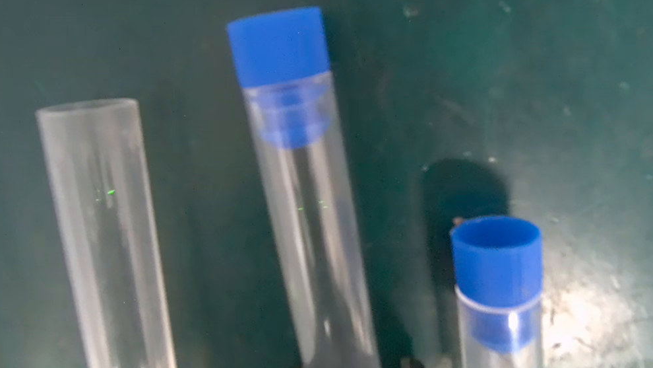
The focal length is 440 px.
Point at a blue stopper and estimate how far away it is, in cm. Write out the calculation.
Pixel: (279, 39)
Opposite edges: (233, 55), (324, 39)
Size in the image = √((324 − 233)² + (55 − 39)²) = 92 px
True size ≈ 1.5 cm
Distance from the camera = focal length × true size / size in the image = 440 × 1.5 / 92 = 7.2 cm
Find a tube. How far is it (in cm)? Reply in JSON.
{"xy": [91, 133], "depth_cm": 7.6}
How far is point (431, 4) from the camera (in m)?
0.08
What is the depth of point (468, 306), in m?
0.08
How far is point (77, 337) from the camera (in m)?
0.09
